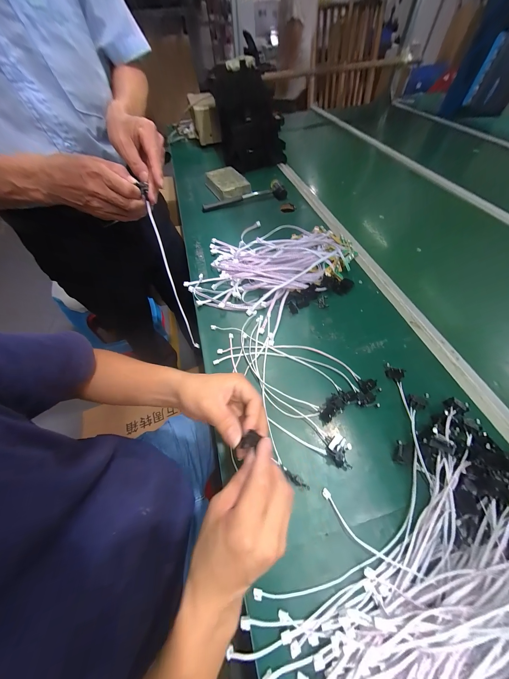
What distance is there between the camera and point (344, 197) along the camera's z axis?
1.432 meters

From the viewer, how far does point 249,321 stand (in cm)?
44.1

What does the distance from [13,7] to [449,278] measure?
2050mm

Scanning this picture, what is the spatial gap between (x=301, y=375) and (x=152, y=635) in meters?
0.352

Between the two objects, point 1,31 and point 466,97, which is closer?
point 1,31

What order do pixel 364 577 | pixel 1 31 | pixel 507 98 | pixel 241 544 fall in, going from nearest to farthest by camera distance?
1. pixel 241 544
2. pixel 364 577
3. pixel 1 31
4. pixel 507 98

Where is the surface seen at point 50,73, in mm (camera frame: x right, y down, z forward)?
(-300, -391, 317)

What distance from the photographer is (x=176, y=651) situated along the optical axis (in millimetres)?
168

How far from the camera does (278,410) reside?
342 millimetres

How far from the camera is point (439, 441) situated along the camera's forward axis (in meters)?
0.278

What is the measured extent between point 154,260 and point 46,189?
0.928 feet

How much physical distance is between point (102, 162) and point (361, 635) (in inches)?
24.88

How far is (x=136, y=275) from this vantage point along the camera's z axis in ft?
2.038

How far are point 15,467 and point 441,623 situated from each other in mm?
398

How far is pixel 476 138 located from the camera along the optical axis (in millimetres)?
1006

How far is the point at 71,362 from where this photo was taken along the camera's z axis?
0.276 m

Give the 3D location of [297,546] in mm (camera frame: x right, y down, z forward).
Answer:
(51, 244, 254)

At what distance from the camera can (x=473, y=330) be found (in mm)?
1479

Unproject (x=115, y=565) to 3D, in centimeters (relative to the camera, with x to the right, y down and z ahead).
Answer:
(-15.6, 25.3, 24.1)

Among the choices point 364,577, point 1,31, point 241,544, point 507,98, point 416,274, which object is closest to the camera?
point 241,544

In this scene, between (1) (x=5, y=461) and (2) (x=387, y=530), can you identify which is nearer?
(1) (x=5, y=461)

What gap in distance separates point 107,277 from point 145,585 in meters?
0.645

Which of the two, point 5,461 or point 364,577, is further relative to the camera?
point 364,577
